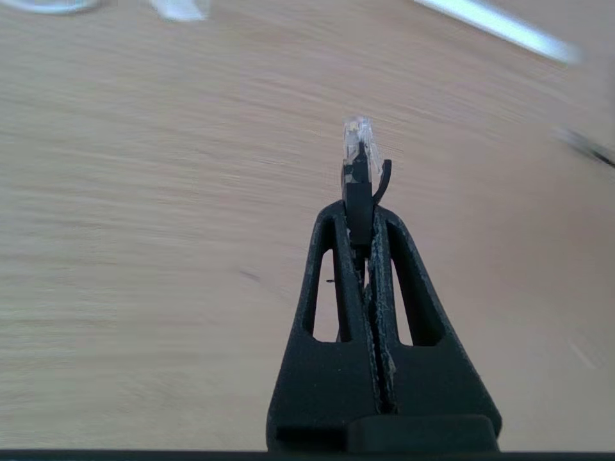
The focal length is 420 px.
The range from the camera to the spot at pixel 437,198 is twenty-seven centimetres.
The range from the camera to the spot at pixel 42,70 is nineteen centimetres.
The range from the camera to the spot at pixel 204,276 is twenty-one centimetres.
The range from the camera to the spot at pixel 379,57 is twenty-six centimetres.
The range from the camera to the spot at pixel 228,194 is twenty-two centimetres.
The range from the camera to the spot at pixel 22,159 is eighteen centimetres.
